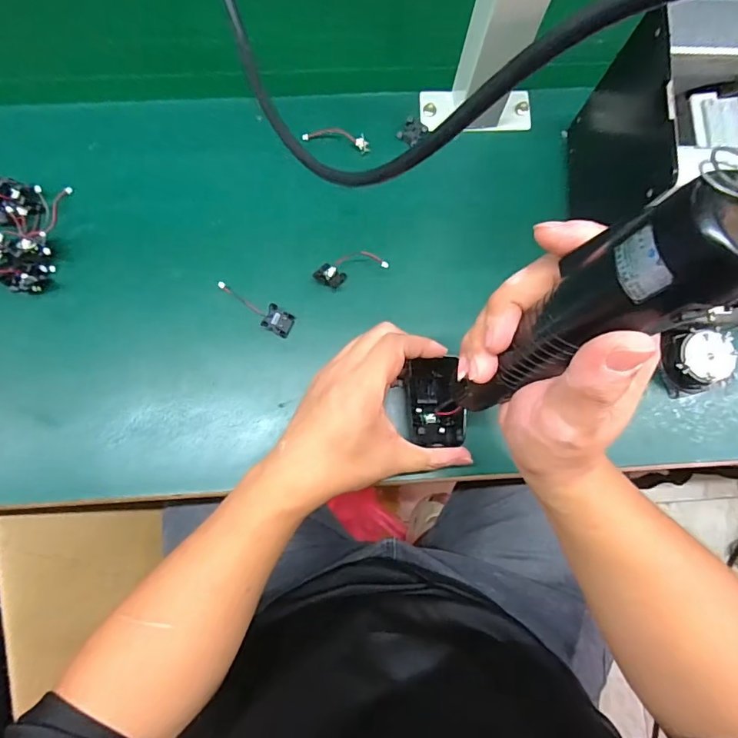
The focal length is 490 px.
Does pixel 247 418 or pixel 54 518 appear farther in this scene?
pixel 54 518

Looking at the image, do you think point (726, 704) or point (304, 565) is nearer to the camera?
point (726, 704)

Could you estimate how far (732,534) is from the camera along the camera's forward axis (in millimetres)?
1077

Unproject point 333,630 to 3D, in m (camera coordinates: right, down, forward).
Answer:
(-0.028, 0.204, 0.384)

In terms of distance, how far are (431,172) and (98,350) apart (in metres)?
0.32

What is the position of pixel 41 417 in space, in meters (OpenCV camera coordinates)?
(-0.268, 0.040, 0.404)

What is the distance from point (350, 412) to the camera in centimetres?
33.4

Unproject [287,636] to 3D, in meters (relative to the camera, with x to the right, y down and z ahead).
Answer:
(-0.065, 0.214, 0.395)

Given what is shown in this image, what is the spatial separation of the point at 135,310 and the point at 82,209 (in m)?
0.10

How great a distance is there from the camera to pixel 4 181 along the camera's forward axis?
412 millimetres

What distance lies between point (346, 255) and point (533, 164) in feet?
0.61

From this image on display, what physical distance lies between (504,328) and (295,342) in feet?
0.70

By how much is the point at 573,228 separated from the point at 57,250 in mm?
409

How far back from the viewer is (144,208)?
0.43 m

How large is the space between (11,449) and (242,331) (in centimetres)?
20.6

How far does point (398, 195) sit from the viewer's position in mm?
435

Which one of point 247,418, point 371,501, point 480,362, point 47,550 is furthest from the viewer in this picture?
point 371,501

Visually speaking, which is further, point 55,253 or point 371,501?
point 371,501

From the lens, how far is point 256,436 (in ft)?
1.32

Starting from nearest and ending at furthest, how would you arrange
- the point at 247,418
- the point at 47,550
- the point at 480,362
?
the point at 480,362 < the point at 247,418 < the point at 47,550

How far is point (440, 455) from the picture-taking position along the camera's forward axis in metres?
0.36

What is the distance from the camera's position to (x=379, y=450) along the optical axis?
344 mm

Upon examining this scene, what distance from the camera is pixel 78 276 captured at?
0.42 metres
